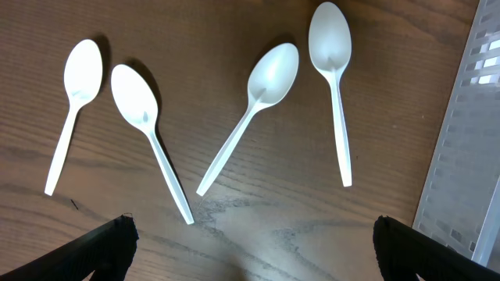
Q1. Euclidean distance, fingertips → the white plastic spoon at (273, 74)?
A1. 16.4 centimeters.

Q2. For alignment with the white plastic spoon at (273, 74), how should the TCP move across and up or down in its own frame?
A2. Right 2.0 centimeters / up 2.5 centimeters.

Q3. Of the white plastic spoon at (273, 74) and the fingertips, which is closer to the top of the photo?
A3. The white plastic spoon at (273, 74).

